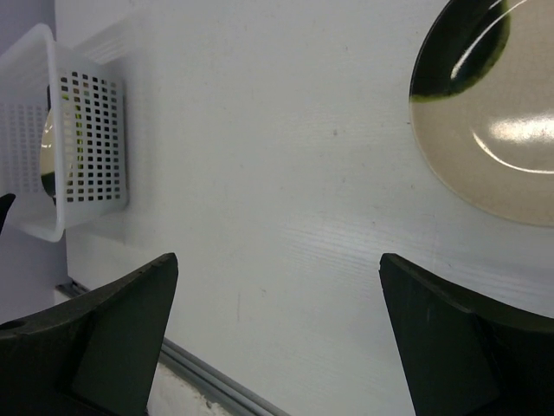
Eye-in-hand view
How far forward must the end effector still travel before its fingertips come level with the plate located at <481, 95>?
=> 0.11m more.
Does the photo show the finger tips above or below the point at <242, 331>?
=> The finger tips appear above the point at <242, 331> in the photo.
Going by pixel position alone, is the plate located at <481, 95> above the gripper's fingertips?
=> Yes.
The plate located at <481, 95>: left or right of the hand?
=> I'd say right.
